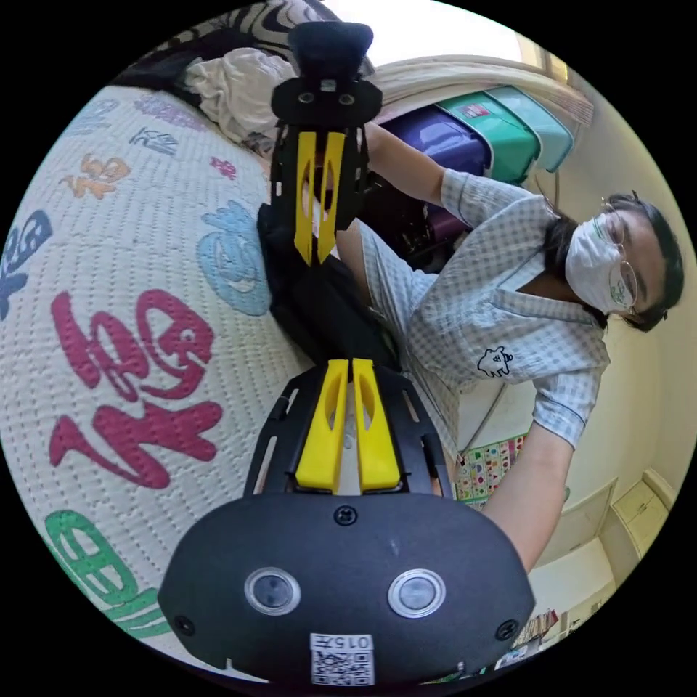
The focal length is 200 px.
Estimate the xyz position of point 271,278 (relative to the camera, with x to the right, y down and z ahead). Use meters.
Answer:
(-0.077, -0.072, 0.175)

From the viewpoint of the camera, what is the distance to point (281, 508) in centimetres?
4.6

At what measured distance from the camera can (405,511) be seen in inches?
1.78

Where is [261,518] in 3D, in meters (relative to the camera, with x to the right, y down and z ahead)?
(-0.025, 0.045, 0.042)

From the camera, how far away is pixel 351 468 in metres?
0.191

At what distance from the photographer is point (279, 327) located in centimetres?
17.8

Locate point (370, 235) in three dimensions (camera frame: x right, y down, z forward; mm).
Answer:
(46, -304, 465)

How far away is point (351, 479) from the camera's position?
18.5 cm

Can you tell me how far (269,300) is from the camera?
174 mm

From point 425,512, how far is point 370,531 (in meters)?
0.016

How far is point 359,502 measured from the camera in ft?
0.159

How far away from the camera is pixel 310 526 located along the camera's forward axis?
42mm

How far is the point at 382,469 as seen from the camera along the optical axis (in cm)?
6.4
